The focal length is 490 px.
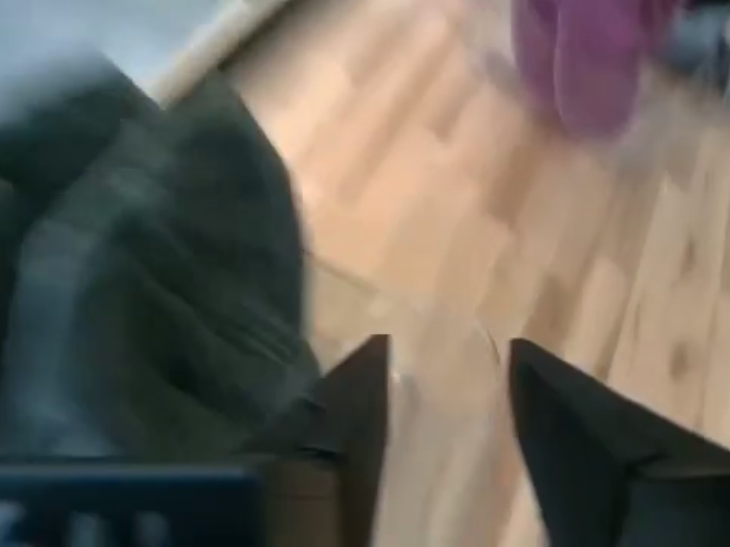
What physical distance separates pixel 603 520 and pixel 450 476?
1.029 ft

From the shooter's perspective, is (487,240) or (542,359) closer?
(542,359)

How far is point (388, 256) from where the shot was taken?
0.41 metres

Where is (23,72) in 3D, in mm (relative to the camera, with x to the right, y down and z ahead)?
(-267, -159, 415)

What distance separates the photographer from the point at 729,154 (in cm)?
57.2

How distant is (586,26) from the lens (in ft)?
1.38

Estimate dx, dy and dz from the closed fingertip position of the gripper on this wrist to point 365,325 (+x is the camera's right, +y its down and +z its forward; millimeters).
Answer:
(-20, 21, 278)

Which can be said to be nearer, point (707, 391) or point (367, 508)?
point (367, 508)

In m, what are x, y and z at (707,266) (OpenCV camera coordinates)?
(0.367, -0.008, 0.488)

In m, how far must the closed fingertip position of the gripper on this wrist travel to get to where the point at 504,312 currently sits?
0.32

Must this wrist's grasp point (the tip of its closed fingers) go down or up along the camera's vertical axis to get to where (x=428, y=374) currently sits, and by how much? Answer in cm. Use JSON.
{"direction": "down", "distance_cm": 5.9}

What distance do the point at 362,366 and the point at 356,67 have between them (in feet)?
1.49

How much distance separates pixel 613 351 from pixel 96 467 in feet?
1.51

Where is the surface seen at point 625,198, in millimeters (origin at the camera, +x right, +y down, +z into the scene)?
(279, -81, 500)

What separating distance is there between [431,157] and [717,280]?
13.07 inches

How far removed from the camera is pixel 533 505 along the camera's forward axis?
35.6cm

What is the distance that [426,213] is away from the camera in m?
0.44

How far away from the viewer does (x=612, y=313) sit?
0.44 meters

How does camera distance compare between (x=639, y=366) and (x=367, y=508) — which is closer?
(x=367, y=508)

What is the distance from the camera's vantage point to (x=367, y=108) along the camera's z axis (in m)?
0.47

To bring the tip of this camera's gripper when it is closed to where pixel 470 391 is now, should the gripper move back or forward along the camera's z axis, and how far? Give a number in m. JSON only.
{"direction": "forward", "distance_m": 0.274}

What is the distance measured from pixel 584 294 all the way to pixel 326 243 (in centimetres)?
24.2

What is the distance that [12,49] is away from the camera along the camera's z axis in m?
0.42

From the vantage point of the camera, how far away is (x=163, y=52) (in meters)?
0.45

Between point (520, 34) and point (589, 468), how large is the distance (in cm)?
47.9

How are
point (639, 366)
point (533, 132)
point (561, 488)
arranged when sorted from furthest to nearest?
point (533, 132)
point (639, 366)
point (561, 488)

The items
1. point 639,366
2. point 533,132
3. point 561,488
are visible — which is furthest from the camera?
point 533,132
